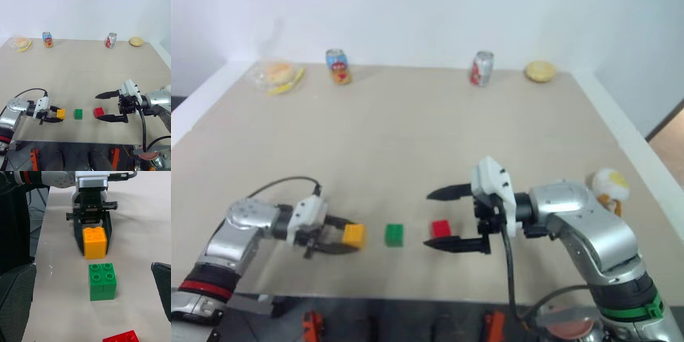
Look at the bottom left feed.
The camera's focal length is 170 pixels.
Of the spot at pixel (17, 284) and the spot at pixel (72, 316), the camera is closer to the spot at pixel (17, 284).
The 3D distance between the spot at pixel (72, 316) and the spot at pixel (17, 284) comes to 5 inches.
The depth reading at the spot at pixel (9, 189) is 12 inches.
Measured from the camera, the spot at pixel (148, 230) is 12 inches away.
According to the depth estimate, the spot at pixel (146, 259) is 10 inches from the camera.
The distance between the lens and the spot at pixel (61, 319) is 8 inches.
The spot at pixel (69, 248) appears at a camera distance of 11 inches.
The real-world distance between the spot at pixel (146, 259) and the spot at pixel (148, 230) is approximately 3 inches.
